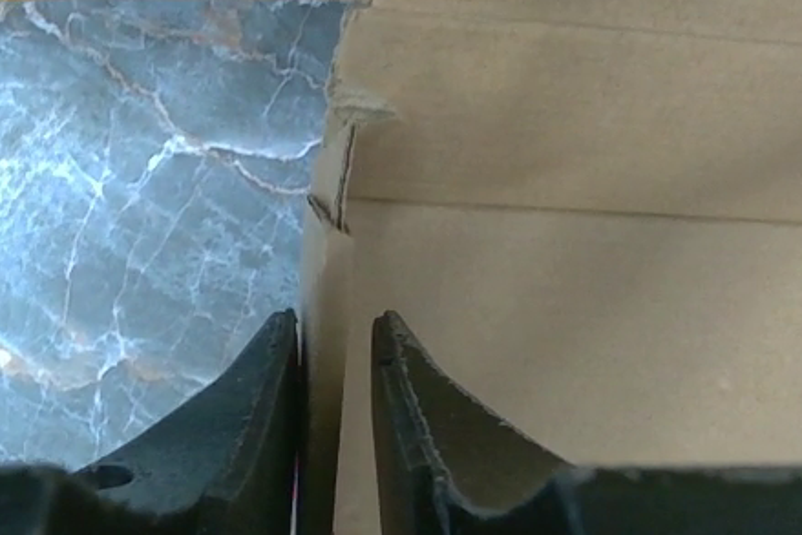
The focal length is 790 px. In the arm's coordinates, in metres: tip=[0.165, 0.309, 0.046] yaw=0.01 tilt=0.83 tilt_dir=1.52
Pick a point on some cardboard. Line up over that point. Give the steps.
Cardboard: at (726, 203)
Where the gripper would land: (334, 326)
Error right in the image ≈ 0.092 m
Error up in the image ≈ 0.023 m
Image right, in the arm's axes = (cos(yaw), sin(yaw)) = (cos(0.01), sin(0.01)) = (1.000, 0.010)
Image up, in the arm's axes = (-sin(yaw), cos(yaw)) = (-0.010, 1.000)
Move = error right × image right + error up × image up = 0.092 × (1.000, 0.010) + 0.023 × (-0.010, 1.000) = (0.092, 0.024) m
Target = tip + move = (0.165, 0.309) + (0.092, 0.024) = (0.257, 0.333) m
Length of the move = √(0.092² + 0.024²) = 0.095 m
Lined up before the move (within 0.02 m)? 0.095 ≥ 0.02, so no
